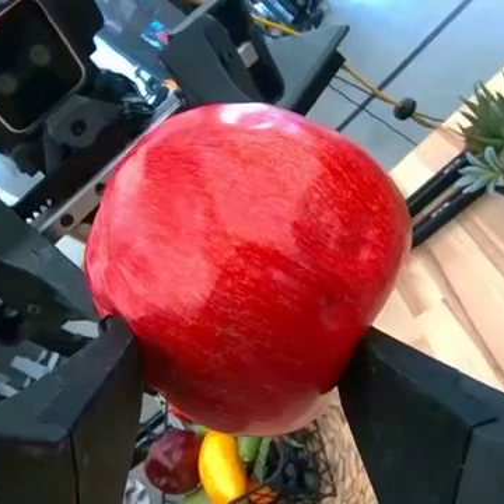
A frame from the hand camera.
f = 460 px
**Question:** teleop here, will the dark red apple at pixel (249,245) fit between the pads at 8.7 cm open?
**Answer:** Yes.

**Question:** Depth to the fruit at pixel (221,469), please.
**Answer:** Approx. 53.4 cm.

